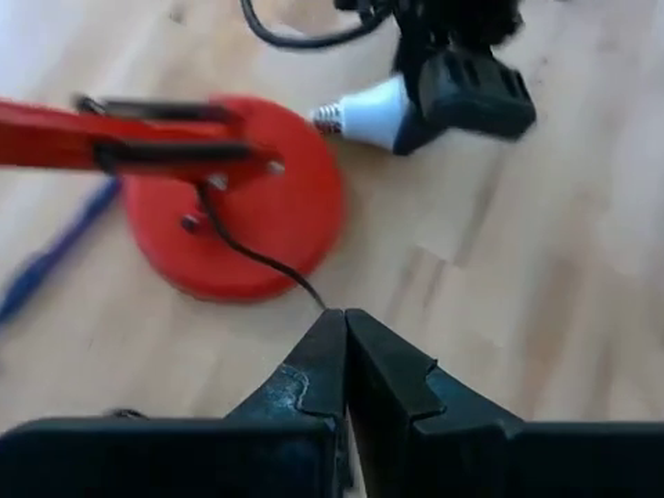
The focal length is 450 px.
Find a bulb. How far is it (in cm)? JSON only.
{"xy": [364, 118], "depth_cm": 31.7}
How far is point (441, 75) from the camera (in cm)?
22.0
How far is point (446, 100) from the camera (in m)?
0.21
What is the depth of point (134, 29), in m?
0.35
